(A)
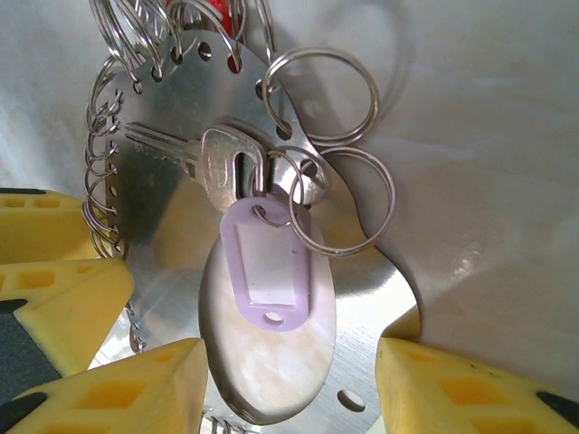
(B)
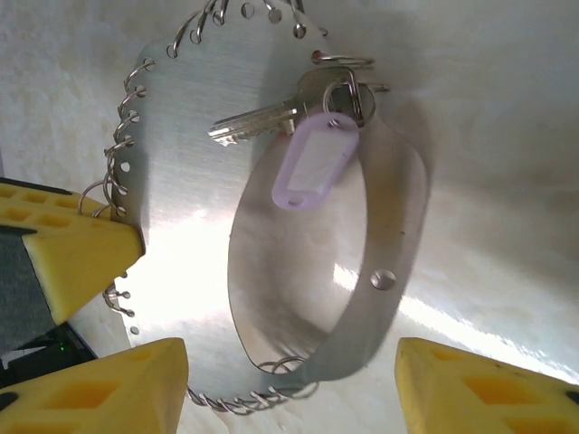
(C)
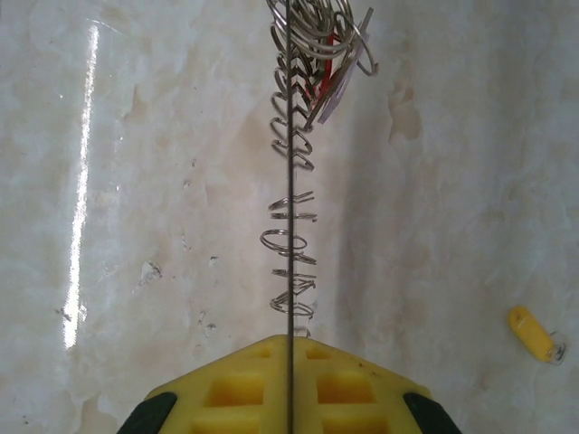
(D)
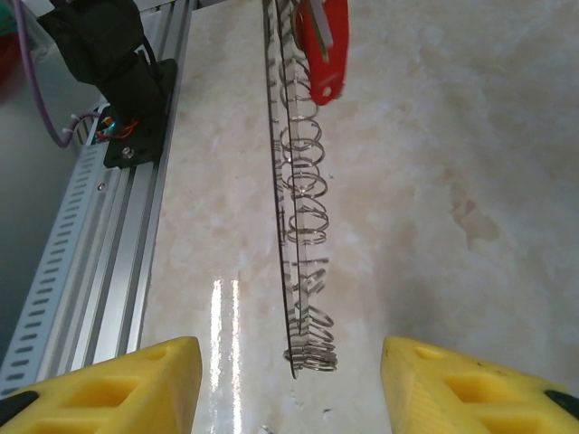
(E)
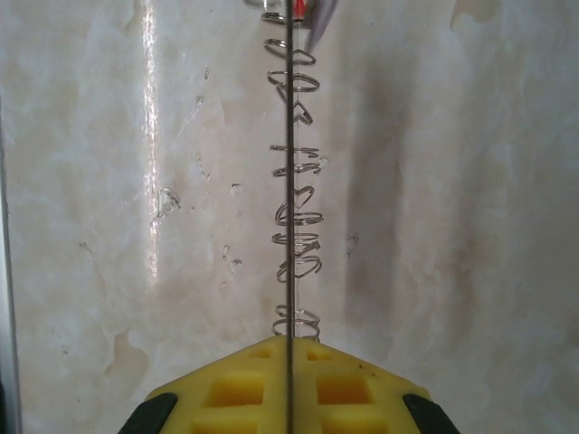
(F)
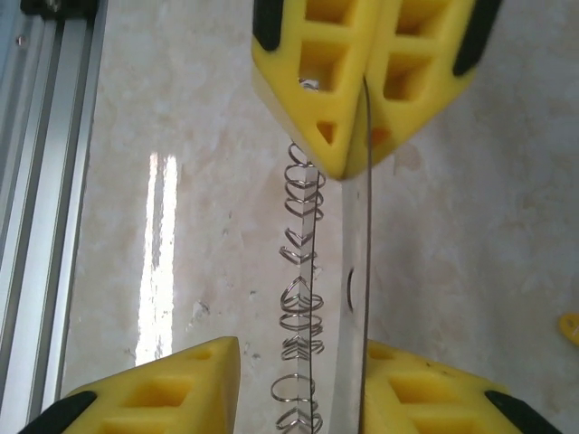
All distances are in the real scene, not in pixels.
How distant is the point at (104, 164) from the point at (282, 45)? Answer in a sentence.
The distance separating the point at (282, 45) and the point at (104, 164) is roughly 28.4 cm.

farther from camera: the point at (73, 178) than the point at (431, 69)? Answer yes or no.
yes

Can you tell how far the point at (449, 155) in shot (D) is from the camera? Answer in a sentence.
The z-distance from the camera to the point at (449, 155) in shot (D) is 31.4 cm.

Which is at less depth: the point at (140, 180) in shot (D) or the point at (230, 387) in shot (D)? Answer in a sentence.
Comparing the point at (140, 180) in shot (D) with the point at (230, 387) in shot (D), the nearer to the camera is the point at (230, 387) in shot (D).

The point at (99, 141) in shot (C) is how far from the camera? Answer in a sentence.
Measured from the camera, the point at (99, 141) in shot (C) is 23.3 cm away.

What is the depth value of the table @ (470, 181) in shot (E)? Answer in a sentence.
The camera sees the table @ (470, 181) in shot (E) at a depth of 21.1 cm.

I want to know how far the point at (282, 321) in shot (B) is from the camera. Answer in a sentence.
The estimated depth of the point at (282, 321) in shot (B) from the camera is 18.8 cm.

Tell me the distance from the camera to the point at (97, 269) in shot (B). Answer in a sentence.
The point at (97, 269) in shot (B) sits 13.1 cm from the camera.

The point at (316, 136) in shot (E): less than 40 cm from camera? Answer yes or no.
yes

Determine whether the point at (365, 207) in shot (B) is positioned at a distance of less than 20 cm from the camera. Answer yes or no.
yes

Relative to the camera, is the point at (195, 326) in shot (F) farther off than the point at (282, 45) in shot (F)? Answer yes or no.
yes

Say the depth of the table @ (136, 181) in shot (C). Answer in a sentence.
The distance from the camera to the table @ (136, 181) in shot (C) is 23.7 cm.

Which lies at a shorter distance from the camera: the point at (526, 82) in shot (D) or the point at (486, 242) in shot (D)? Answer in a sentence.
Of the two, the point at (526, 82) in shot (D) and the point at (486, 242) in shot (D), the one nearest the camera is the point at (486, 242) in shot (D).

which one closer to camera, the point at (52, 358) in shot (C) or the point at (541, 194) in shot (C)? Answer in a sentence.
Between the point at (52, 358) in shot (C) and the point at (541, 194) in shot (C), the one that comes first in depth is the point at (52, 358) in shot (C).

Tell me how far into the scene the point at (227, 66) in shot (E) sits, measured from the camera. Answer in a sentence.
From the lens, the point at (227, 66) in shot (E) is about 20.6 cm away.

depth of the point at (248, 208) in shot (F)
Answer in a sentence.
The distance between the lens and the point at (248, 208) in shot (F) is 29.7 cm.

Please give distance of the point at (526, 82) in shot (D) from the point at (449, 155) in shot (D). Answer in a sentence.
The 3D distance between the point at (526, 82) in shot (D) and the point at (449, 155) in shot (D) comes to 11.9 cm.

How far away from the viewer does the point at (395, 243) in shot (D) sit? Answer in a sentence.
The camera depth at the point at (395, 243) in shot (D) is 28.1 cm.

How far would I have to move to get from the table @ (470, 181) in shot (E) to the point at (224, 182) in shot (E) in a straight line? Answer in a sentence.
From the table @ (470, 181) in shot (E) to the point at (224, 182) in shot (E) it is 14.7 cm.

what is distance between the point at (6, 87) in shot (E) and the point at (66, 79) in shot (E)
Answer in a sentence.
A straight line from the point at (6, 87) in shot (E) to the point at (66, 79) in shot (E) would be 3.7 cm long.

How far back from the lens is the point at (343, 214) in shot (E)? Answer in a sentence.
The range from the camera to the point at (343, 214) in shot (E) is 21.6 cm.

